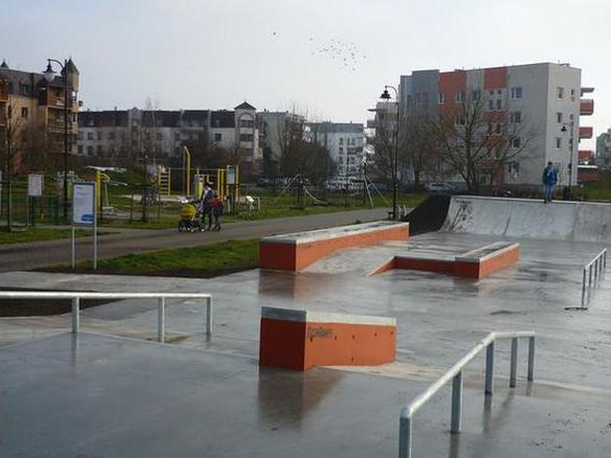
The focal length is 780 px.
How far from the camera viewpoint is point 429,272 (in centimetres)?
1976

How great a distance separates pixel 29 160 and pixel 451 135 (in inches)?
1555

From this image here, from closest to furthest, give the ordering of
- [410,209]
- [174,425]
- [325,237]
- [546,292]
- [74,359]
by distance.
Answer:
[174,425] < [74,359] < [546,292] < [325,237] < [410,209]

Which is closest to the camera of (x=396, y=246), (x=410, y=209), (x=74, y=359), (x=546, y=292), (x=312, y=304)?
(x=74, y=359)

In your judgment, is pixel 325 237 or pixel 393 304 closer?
pixel 393 304

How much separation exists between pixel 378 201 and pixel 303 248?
160 ft

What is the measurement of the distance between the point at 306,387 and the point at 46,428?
2.23 metres

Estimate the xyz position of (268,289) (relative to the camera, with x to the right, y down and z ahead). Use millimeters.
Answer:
(-767, 1247, 15999)

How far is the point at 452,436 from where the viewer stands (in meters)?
5.52

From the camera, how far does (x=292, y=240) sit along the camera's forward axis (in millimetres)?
18956

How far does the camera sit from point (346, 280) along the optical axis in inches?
705

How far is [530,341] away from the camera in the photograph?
8.69 meters

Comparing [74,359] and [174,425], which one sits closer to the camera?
[174,425]

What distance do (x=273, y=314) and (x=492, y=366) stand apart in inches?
82.5

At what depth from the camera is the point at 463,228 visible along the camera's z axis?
35.2m

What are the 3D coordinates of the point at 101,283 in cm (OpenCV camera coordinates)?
(-416, 111, 1586)

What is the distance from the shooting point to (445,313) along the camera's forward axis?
14.1 metres

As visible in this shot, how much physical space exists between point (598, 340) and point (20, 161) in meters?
62.3

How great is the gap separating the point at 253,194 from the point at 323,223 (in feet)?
102

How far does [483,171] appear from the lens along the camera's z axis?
7536cm

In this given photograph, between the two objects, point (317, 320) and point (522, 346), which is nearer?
point (317, 320)

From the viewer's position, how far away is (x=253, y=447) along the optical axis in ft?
16.7

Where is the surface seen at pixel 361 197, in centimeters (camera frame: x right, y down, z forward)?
(508, -287, 7046)
